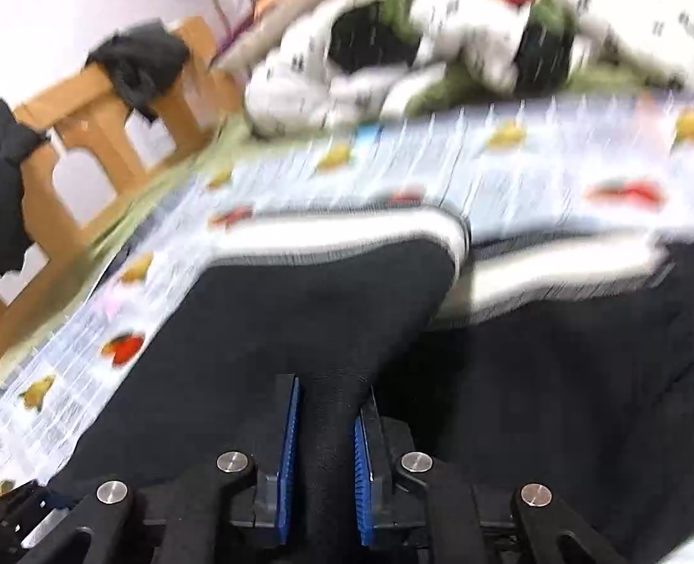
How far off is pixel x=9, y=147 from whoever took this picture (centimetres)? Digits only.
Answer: 43.1
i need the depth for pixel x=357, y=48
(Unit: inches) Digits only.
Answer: 21.5
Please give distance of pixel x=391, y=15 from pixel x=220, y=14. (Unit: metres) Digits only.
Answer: 1.951
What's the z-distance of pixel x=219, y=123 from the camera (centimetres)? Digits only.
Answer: 113.4
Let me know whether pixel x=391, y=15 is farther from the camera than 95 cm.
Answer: no
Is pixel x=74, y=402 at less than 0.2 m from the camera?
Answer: no
